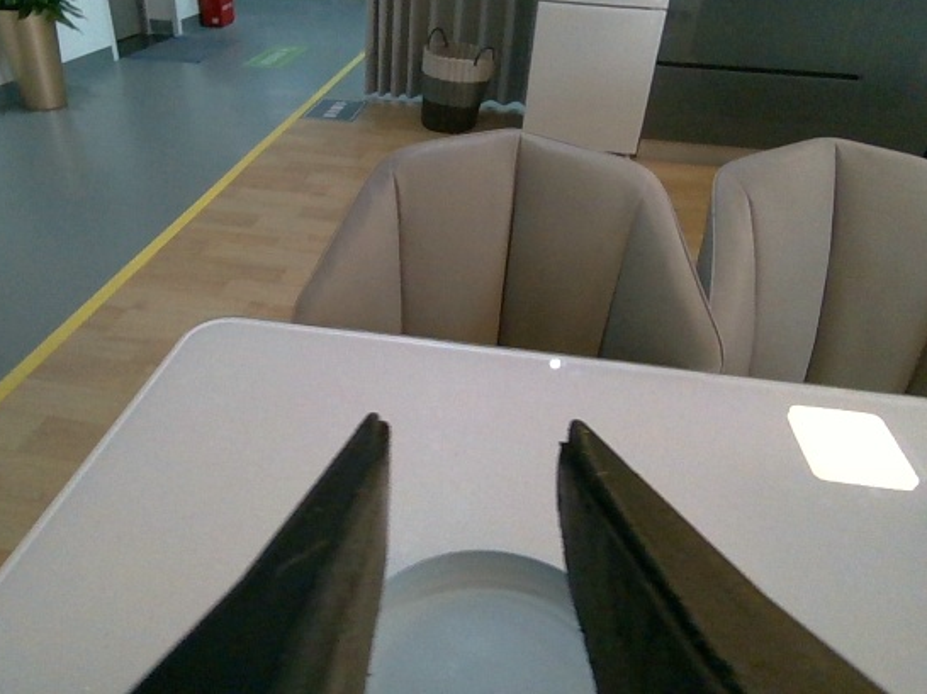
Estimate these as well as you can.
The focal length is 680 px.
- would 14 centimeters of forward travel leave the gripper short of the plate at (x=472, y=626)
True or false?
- True
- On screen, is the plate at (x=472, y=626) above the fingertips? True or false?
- False
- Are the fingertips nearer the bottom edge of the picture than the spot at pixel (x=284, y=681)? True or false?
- False
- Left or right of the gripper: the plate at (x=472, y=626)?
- Right
